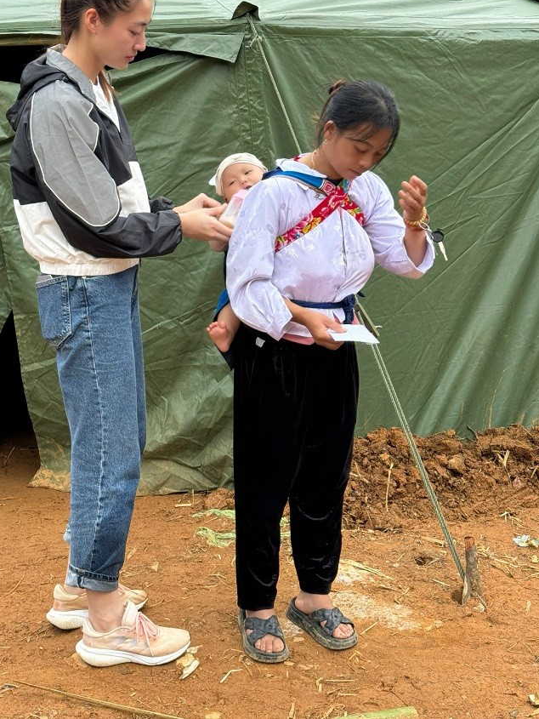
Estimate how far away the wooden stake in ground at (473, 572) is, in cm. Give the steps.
Edges: (472, 536), (484, 609)
Physical size ≈ 23.2 cm
Size in pixels = √((484 − 472)² + (609 − 536)²) = 74 px
Focal length ≈ 880 px
Depth = focal length × physical size ÷ size in pixels = 880 × 23.2 ÷ 74 = 275.9 cm
